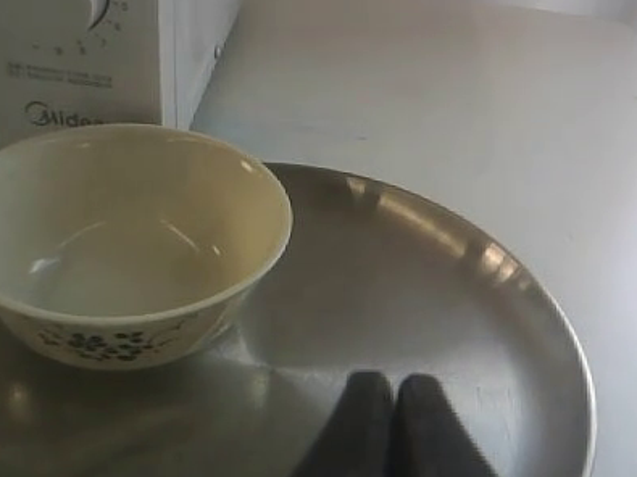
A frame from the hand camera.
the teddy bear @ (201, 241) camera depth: Not in the image
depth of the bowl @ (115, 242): 38.4 centimetres
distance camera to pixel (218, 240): 38.6 centimetres
